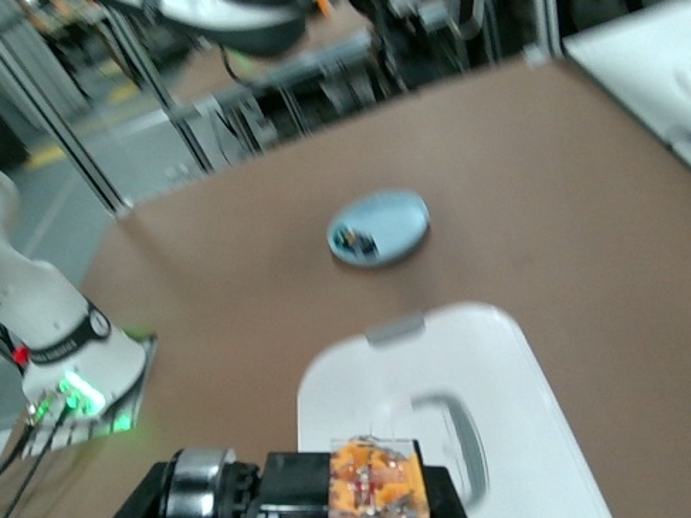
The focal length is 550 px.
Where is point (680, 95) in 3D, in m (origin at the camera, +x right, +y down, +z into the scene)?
(0.592, -0.288, 0.984)

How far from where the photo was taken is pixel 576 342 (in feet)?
2.208

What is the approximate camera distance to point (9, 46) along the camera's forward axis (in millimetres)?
1071

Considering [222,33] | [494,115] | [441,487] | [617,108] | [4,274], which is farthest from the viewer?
[494,115]

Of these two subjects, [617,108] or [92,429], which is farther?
[617,108]

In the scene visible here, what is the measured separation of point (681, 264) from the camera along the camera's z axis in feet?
2.313

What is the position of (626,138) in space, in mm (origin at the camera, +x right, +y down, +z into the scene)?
(476, -204, 940)

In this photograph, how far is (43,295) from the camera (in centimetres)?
76.6

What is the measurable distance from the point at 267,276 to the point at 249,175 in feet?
1.383

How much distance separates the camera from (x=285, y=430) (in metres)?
0.725

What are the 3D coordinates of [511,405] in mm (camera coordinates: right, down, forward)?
(158, 139, 515)

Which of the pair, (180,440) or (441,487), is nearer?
(441,487)

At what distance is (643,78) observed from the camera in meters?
1.063

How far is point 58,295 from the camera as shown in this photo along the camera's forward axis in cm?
79.0

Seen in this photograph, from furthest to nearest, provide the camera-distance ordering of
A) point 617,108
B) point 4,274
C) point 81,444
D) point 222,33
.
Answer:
point 617,108 > point 81,444 > point 4,274 > point 222,33

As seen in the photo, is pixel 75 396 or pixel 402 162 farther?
pixel 402 162

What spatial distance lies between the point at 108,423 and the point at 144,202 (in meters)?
0.741

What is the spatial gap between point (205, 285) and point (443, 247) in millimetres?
462

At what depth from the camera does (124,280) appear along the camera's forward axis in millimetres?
1185

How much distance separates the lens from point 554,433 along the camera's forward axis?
1.580ft

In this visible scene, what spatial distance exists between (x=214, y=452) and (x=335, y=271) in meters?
0.808

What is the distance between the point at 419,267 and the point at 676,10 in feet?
2.889

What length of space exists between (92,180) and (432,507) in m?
1.354
